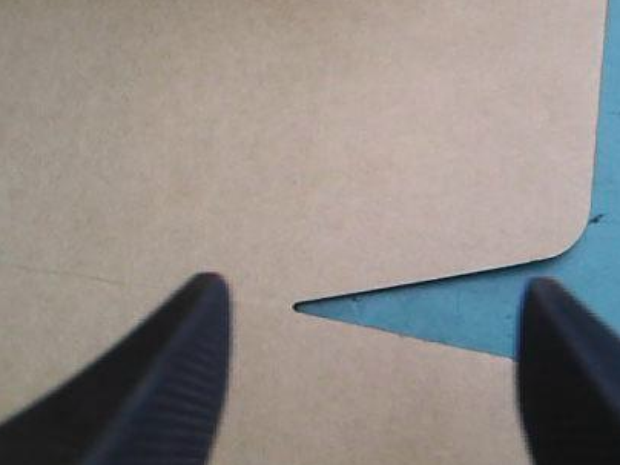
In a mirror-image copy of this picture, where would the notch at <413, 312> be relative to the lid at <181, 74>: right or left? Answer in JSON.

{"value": "left"}

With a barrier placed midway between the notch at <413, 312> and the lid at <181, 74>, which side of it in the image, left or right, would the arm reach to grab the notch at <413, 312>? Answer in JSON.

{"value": "right"}

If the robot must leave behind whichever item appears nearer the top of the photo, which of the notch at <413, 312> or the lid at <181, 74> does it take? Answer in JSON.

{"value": "the notch"}

